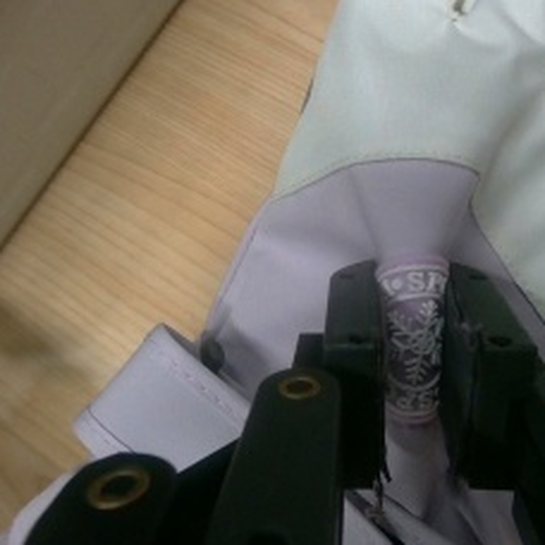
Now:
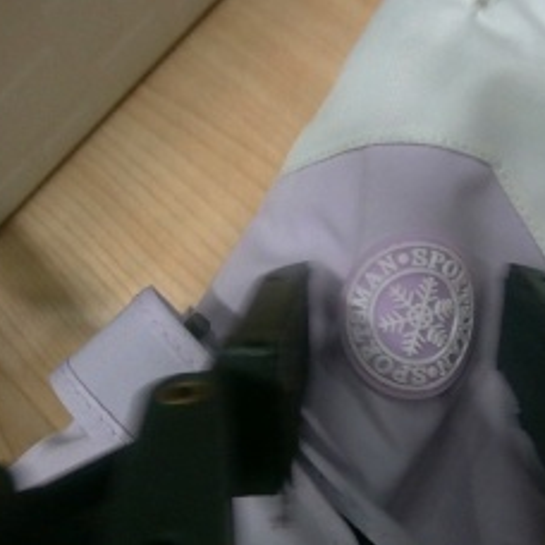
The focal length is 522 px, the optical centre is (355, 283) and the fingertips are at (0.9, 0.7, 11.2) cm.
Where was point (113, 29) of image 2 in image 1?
[48, 98]
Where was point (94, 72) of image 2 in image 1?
[36, 139]
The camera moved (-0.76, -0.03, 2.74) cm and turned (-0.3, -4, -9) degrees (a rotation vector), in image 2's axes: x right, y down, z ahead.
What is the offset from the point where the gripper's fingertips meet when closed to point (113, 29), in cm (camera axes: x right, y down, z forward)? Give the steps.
Match in image 1: (48, 98)
Lens distortion: small
With the camera's turn undone = (48, 98) rotated by (0.3, 4, 9) degrees = (126, 60)
Shift in y = 60 - 29 = 31 px
Pixels from centre = 60 - 283 = -223 px
Depth = (focal length × move down - pixels from centre × move ahead) / shift = (522 × (-0.03) - (-223) × 2.74) / 31 = (-15.66 - (-611.02)) / 31 = 595.36 / 31 = 19.2 cm
Right of the camera ≈ -9.0 cm
Down from the camera ≈ -9.5 cm
Offset = (right, down, depth) - fingertips = (-9.0, -9.5, 19.2) - (0.9, 0.7, 11.2) = (-9.9, -10.2, 8.0) cm
Between the fingers? no
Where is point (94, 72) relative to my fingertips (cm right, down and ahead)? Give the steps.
Match in image 1: (36, 139)
Lens distortion: small
With the camera's turn undone = (36, 139) rotated by (0.3, 4, 9) degrees = (109, 98)
Shift in y = 98 - 72 = 26 px
Pixels from centre = 98 - 283 = -185 px
Depth = (focal length × move down - pixels from centre × move ahead) / shift = (522 × (-0.03) - (-185) × 2.74) / 26 = (-15.66 - (-506.9)) / 26 = 491.24 / 26 = 18.9 cm
Right of the camera = (x - centre x) × depth / focal length = (94 - 355) × 18.9 / 522 = -9.4 cm
Down from the camera = (y - centre y) × depth / focal length = (72 - 283) × 18.9 / 522 = -7.6 cm
Offset = (right, down, depth) - fingertips = (-9.4, -7.6, 18.9) - (0.9, 0.7, 11.2) = (-10.3, -8.3, 7.7) cm
Between the fingers? no
